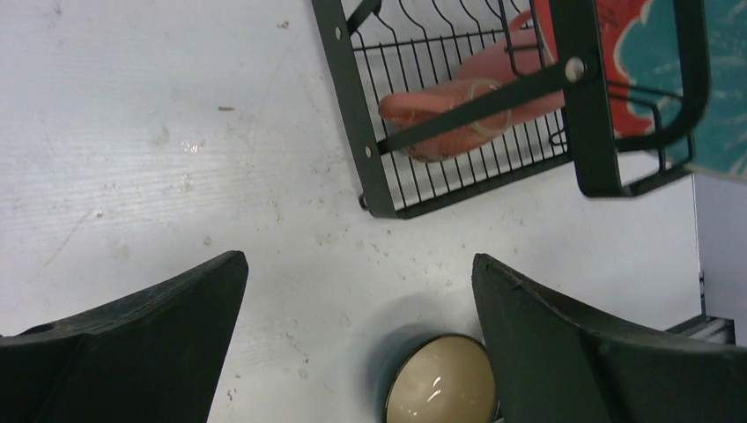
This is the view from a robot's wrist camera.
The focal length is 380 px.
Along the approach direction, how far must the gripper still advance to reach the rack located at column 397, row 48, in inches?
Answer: 11.4 inches in the pointing direction.
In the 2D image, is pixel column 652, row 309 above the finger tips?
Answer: No.
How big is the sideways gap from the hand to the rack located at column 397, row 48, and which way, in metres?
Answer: Maybe 0.028 metres to the right.
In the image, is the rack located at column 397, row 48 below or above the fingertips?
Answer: The rack located at column 397, row 48 appears above the fingertips in the image.
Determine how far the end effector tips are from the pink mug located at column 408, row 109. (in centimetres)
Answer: 18.2 centimetres away.
